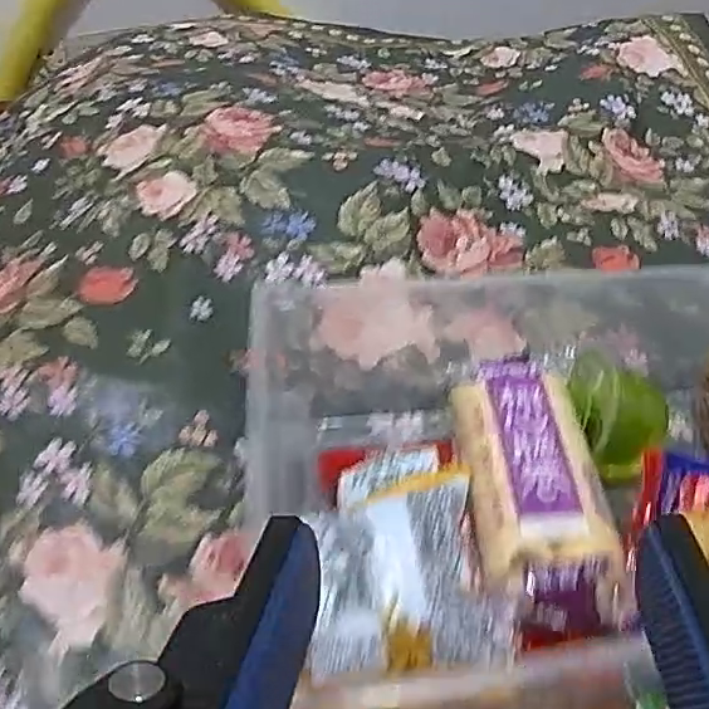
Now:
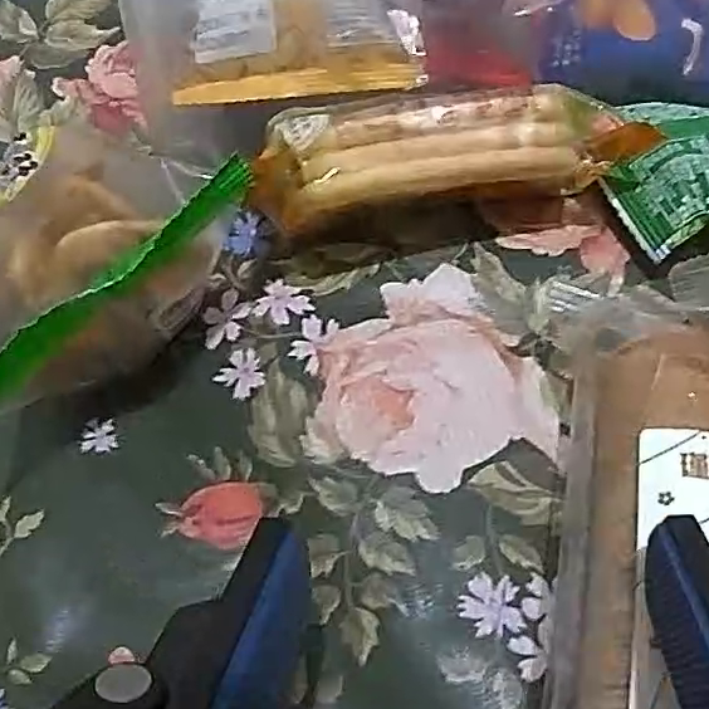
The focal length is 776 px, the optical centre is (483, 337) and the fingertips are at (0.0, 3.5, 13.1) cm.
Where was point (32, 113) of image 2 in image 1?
[143, 620]
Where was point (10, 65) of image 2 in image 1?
[115, 556]
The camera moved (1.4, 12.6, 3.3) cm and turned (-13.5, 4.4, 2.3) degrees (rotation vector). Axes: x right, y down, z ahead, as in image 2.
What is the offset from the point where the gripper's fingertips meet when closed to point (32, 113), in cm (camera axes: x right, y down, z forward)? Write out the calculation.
Same point in image 1: (143, 620)
Lens distortion: too large to triangulate
Depth ≈ 22.7 cm
Right of the camera ≈ -15.6 cm
Down from the camera ≈ -7.7 cm
Offset = (right, down, depth) - fingertips = (-15.6, -7.7, 22.7) - (0.0, 3.5, 13.1) = (-15.6, -11.2, 9.6) cm
If I closed now, would that point be between the fingertips? no
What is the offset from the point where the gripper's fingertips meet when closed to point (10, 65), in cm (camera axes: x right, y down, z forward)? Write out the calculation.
Same point in image 1: (115, 556)
Lens distortion: too large to triangulate
Depth ≈ 23.2 cm
Right of the camera ≈ -17.3 cm
Down from the camera ≈ -9.9 cm
Offset = (right, down, depth) - fingertips = (-17.3, -9.9, 23.2) - (0.0, 3.5, 13.1) = (-17.3, -13.4, 10.1) cm
If I closed now, would that point be between the fingertips? no
